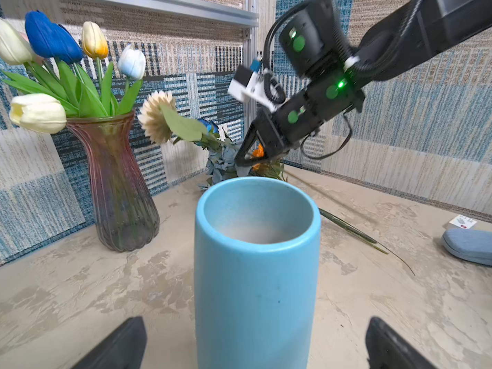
I need to know whether the blue vase seen at x=258, y=265 is less than 1 centimeter from the hand's fingertips. Format: JSON
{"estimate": false}

